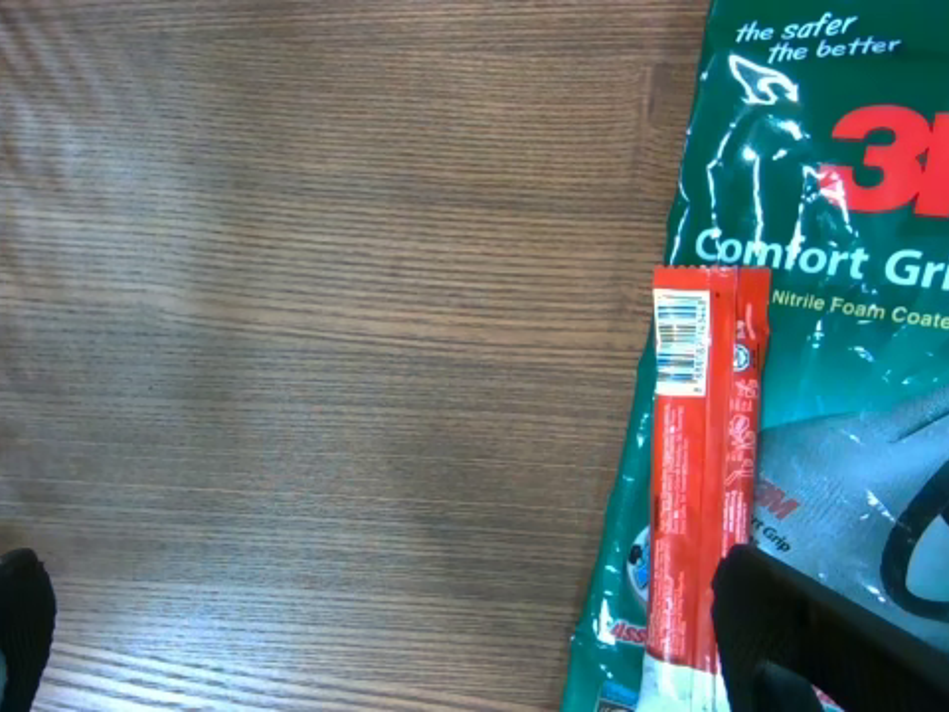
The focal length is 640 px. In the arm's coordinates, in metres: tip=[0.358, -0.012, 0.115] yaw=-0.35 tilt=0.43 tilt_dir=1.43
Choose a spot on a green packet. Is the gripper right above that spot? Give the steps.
Green packet: pixel (849, 169)
Going straight down, the gripper lands at: (417, 444)
Offset right in the image ~ 0.124 m
Offset up in the image ~ 0.086 m
Image right, in the arm's axes = (cos(yaw), sin(yaw)) = (cos(-0.35), sin(-0.35)) = (0.939, -0.343)
Image up, in the arm's axes = (-sin(yaw), cos(yaw)) = (0.343, 0.939)
Move = offset right * image right + offset up * image up = 0.124 * (0.939, -0.343) + 0.086 * (0.343, 0.939) = (0.146, 0.038) m
New position = tip + move = (0.358, -0.012) + (0.146, 0.038) = (0.504, 0.026) m
Length of the move = sqrt(0.146**2 + 0.038**2) = 0.151 m
Lined up (within 0.02 m)? 0.151 >= 0.02, so no
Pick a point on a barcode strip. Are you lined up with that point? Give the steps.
Barcode strip: pixel (683, 307)
Going straight down, the gripper lands at: (417, 444)
Offset right in the image ~ 0.081 m
Offset up in the image ~ 0.047 m
Image right, in the arm's axes = (cos(yaw), sin(yaw)) = (cos(-0.35), sin(-0.35)) = (0.939, -0.343)
Image up, in the arm's axes = (-sin(yaw), cos(yaw)) = (0.343, 0.939)
Move = offset right * image right + offset up * image up = 0.081 * (0.939, -0.343) + 0.047 * (0.343, 0.939) = (0.092, 0.016) m
New position = tip + move = (0.358, -0.012) + (0.092, 0.016) = (0.450, 0.004) m
Length of the move = sqrt(0.092**2 + 0.016**2) = 0.093 m
Lined up (within 0.02 m)? 0.093 >= 0.02, so no
